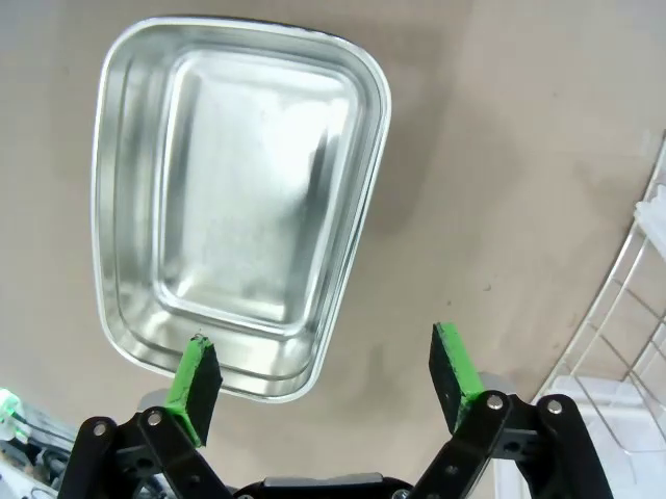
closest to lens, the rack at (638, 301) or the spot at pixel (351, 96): the spot at pixel (351, 96)
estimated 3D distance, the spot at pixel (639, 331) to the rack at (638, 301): 31 millimeters
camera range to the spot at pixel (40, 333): 271 millimeters
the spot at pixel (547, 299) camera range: 224 millimeters
